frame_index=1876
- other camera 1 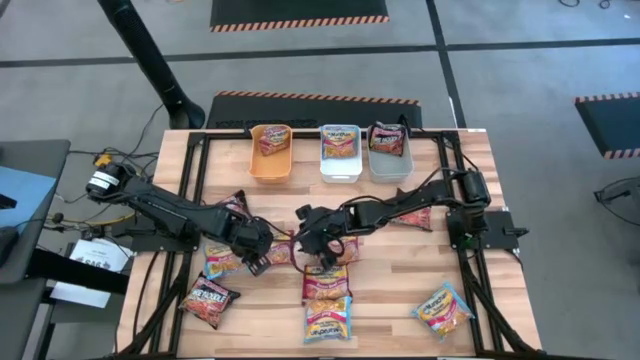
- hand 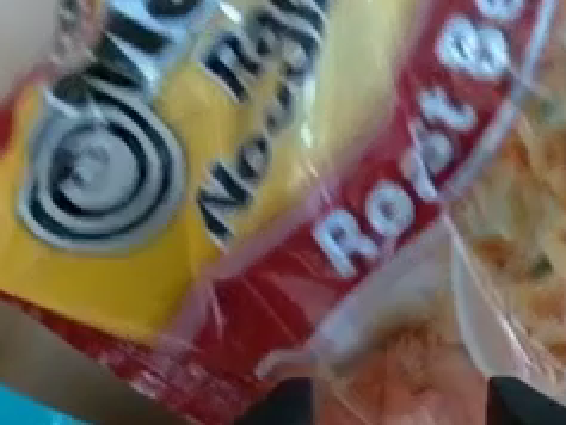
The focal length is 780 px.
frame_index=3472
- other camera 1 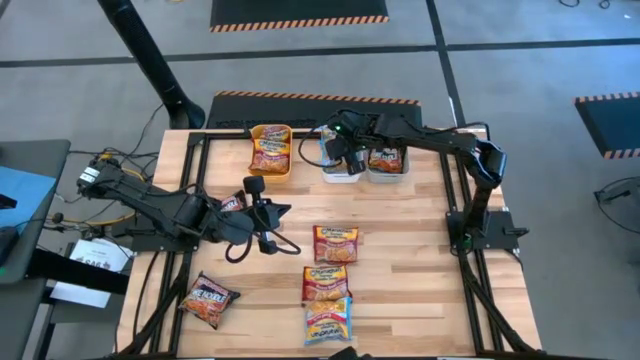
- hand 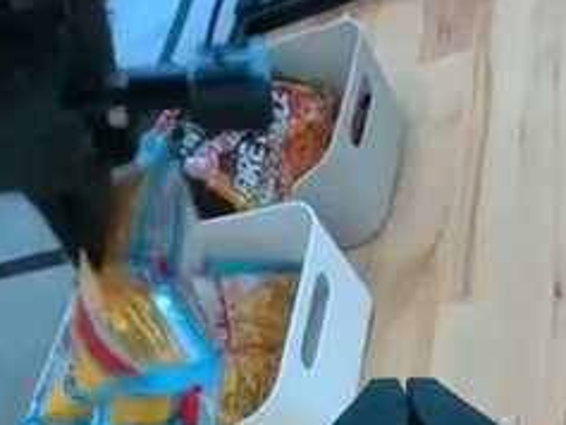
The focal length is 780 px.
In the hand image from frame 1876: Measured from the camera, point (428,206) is 4 in away.
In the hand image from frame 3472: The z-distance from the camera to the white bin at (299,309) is 16 in.
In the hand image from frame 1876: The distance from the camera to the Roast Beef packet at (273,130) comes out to 4 in.
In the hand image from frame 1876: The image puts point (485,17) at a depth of 4 in.
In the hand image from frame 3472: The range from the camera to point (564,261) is 17 in.
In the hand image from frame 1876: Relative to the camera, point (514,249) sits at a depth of 4 in.
